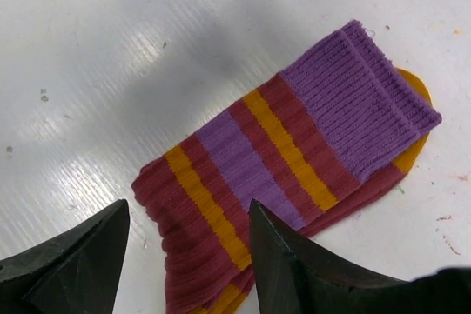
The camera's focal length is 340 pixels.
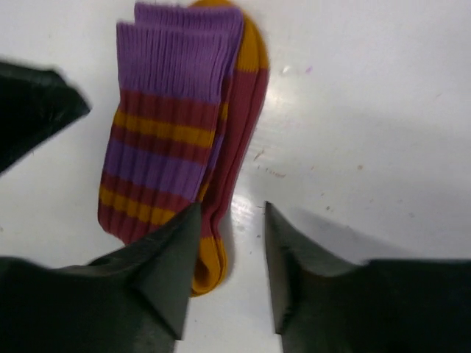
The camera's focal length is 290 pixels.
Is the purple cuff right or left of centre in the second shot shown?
left

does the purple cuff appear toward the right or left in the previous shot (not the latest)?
right

